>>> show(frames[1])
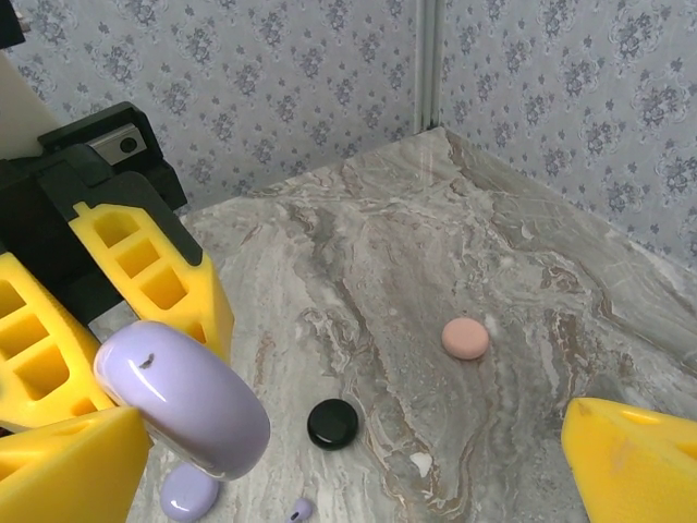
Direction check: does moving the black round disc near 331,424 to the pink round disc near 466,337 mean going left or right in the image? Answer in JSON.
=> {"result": "right"}
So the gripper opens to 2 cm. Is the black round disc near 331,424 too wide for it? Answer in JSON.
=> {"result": true}
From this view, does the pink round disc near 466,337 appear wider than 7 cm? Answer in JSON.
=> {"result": false}
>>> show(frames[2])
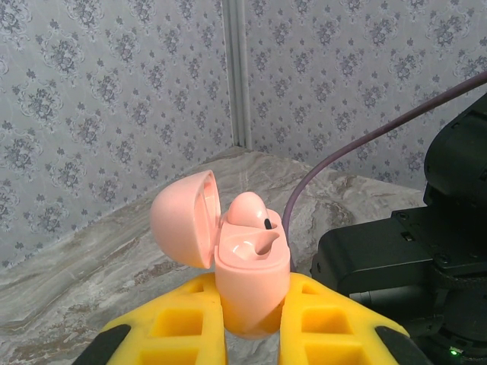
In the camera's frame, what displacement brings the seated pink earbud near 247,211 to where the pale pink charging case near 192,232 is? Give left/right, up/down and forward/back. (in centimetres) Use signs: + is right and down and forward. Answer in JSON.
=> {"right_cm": -1.3, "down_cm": 0.3, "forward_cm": -2.4}
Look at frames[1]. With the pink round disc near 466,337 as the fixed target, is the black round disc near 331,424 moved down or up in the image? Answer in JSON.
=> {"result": "up"}
